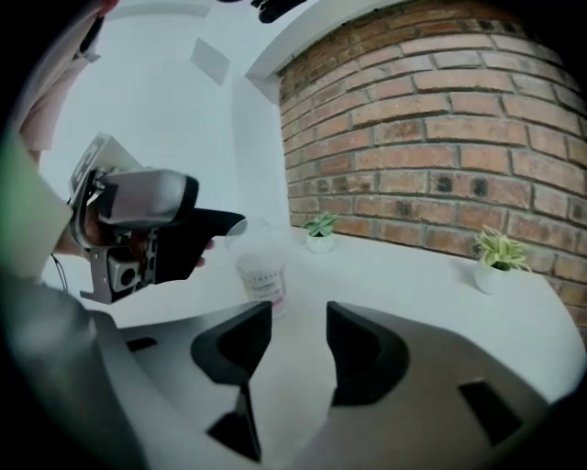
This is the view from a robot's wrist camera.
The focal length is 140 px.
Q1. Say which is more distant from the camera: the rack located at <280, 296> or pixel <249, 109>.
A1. Not in frame.

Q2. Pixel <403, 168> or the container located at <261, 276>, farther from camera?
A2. pixel <403, 168>

